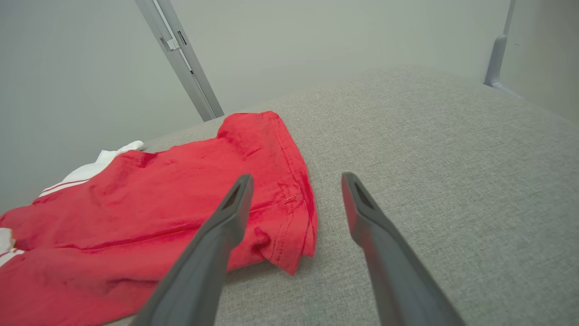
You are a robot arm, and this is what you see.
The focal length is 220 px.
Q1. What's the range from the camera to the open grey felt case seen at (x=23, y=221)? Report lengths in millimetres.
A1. This photo doesn't show any open grey felt case.

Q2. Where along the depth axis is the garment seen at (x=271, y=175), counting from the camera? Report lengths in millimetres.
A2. The z-distance from the camera to the garment seen at (x=271, y=175) is 219 millimeters.

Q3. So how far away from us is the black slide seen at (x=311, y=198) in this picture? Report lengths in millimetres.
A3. I don't see the black slide anywhere in the frame.

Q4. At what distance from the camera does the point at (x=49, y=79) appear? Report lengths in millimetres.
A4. Measured from the camera, the point at (x=49, y=79) is 579 millimeters away.

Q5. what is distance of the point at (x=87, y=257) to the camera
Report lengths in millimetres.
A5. The camera's distance to the point at (x=87, y=257) comes out to 176 millimeters.

